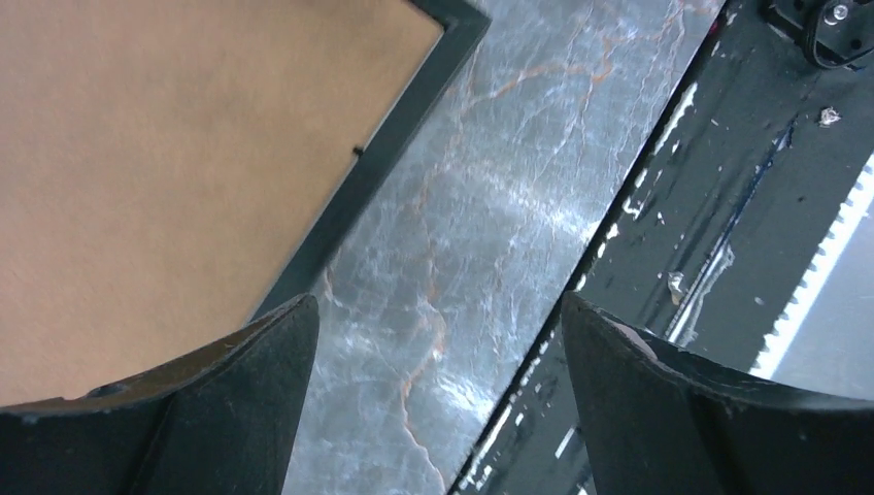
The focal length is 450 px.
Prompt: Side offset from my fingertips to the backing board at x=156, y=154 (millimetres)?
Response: 137 mm left, roughly.

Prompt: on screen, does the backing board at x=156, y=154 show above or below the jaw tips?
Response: In the image, the backing board at x=156, y=154 is above the jaw tips.

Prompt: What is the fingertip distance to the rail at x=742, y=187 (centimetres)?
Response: Something like 20.5 cm.

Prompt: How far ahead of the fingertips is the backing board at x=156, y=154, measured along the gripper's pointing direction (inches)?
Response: 3.6 in ahead.

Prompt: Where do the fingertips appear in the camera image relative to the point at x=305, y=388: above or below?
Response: The fingertips appear above the point at x=305, y=388 in the camera image.

